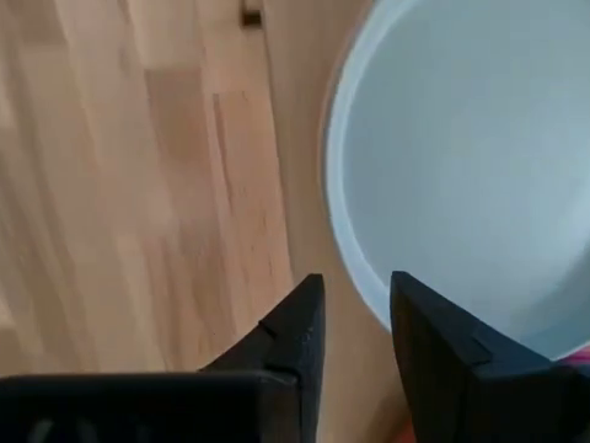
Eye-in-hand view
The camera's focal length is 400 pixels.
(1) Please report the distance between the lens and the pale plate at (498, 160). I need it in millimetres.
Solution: I'd say 179 millimetres.
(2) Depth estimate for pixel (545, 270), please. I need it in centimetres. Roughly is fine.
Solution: It's roughly 19 centimetres from the lens.
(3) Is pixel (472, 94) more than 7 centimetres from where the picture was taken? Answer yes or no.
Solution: yes
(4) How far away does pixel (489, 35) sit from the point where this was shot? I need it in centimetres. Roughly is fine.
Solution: I'd estimate 16 centimetres.
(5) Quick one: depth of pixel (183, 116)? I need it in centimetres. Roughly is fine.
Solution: 30 centimetres.
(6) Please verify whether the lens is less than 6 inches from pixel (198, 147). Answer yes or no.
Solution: no
